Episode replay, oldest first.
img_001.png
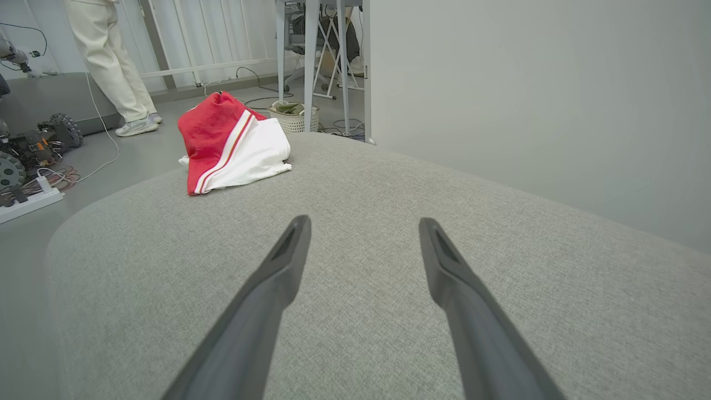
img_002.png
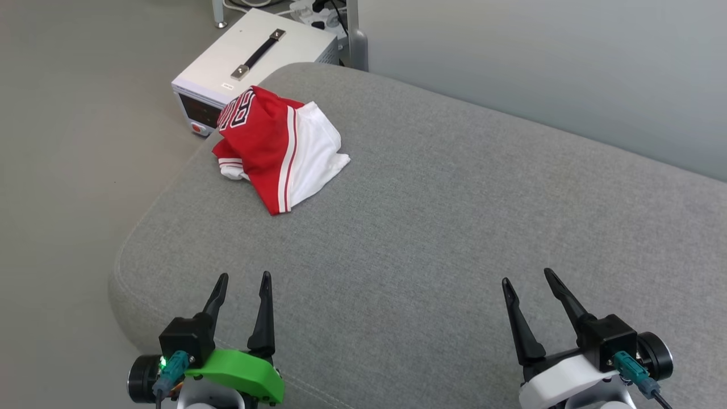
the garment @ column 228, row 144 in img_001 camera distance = 40.2 cm
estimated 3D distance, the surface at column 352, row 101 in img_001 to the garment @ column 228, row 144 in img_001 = 204.0 cm
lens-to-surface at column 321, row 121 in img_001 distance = 185.7 cm
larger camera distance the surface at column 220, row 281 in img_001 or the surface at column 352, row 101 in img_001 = the surface at column 352, row 101 in img_001
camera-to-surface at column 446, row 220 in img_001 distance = 29.8 cm
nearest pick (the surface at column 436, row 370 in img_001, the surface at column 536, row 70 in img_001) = the surface at column 436, row 370 in img_001
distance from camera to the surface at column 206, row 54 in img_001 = 252.5 cm
